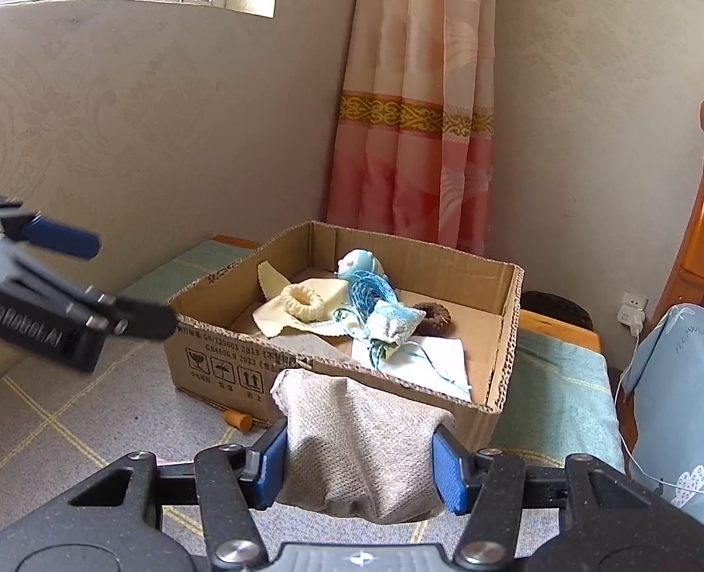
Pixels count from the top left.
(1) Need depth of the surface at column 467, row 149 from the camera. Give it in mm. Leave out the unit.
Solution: 863
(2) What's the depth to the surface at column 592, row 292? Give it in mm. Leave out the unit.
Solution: 1144
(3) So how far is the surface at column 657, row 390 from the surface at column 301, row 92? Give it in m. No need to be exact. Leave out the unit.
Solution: 1.03
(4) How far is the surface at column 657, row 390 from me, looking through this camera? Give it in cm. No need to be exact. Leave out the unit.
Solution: 78
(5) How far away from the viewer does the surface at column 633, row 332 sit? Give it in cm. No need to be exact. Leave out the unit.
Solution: 108
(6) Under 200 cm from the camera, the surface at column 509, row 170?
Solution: yep
